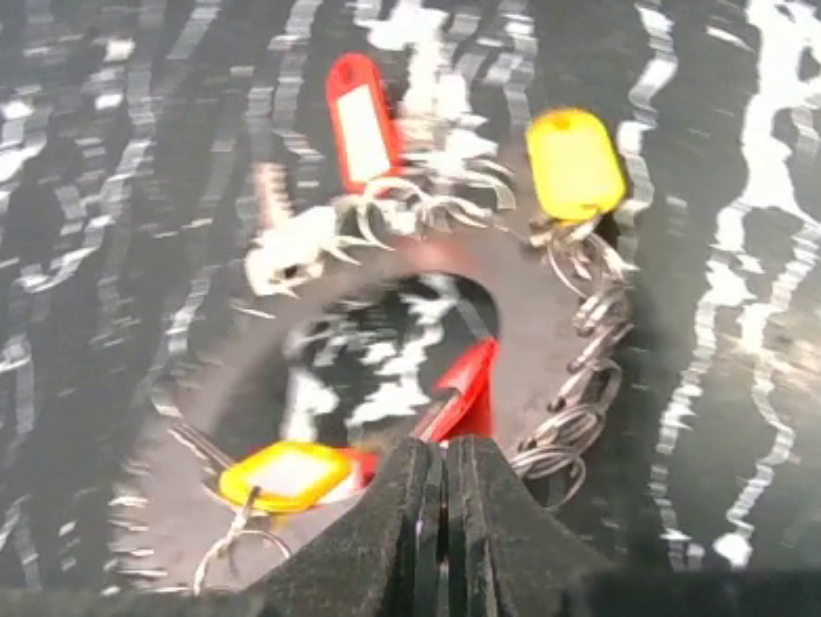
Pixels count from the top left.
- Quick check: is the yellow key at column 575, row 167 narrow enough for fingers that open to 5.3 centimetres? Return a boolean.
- True
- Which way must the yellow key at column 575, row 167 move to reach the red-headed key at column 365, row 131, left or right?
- Left
